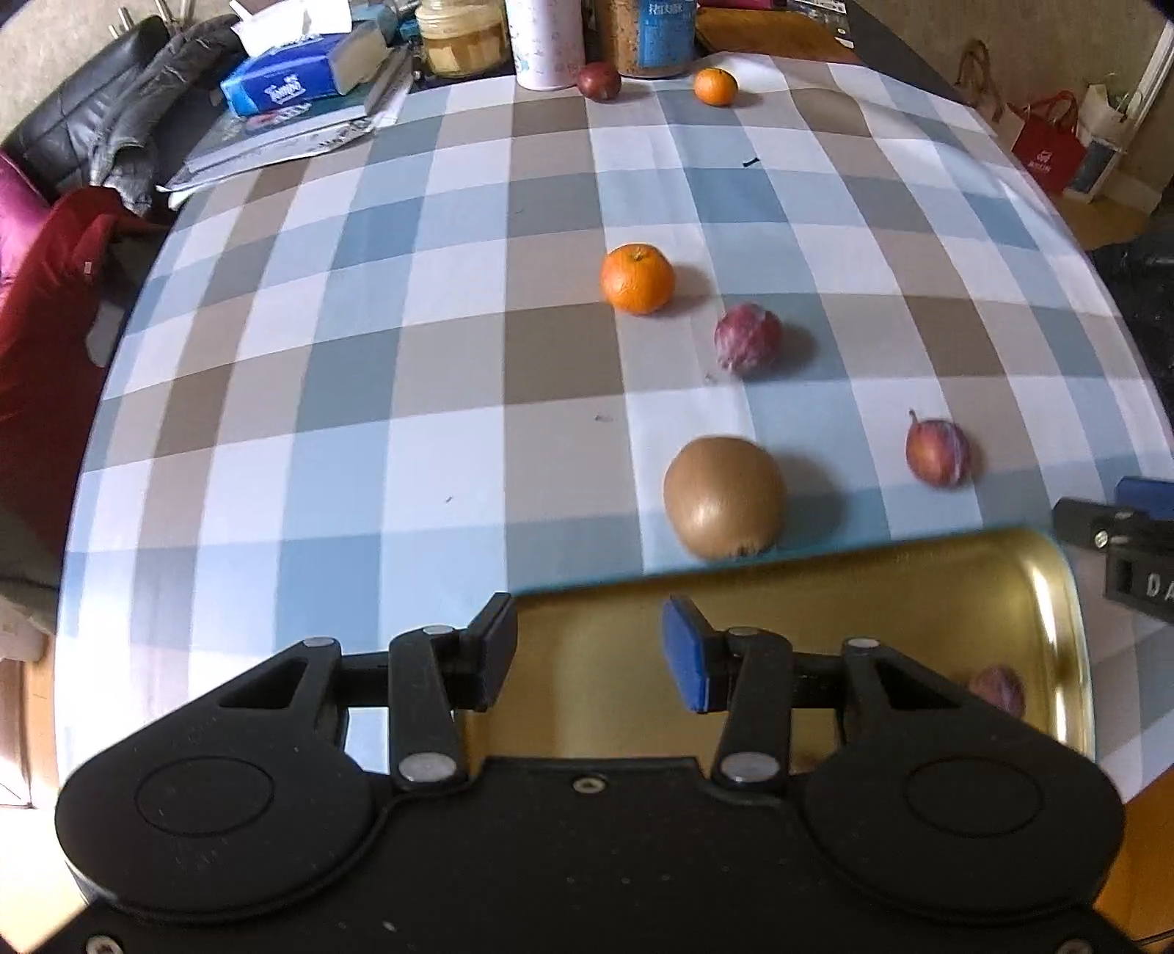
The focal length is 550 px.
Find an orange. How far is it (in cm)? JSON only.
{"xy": [637, 279], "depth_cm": 27.7}
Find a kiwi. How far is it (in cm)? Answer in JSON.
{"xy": [723, 485], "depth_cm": 21.2}
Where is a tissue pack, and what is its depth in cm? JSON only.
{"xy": [312, 67], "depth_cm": 36.9}
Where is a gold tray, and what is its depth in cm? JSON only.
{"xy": [588, 687], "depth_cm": 22.7}
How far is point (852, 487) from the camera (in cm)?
25.7
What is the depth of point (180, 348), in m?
0.320
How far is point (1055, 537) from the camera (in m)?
0.238
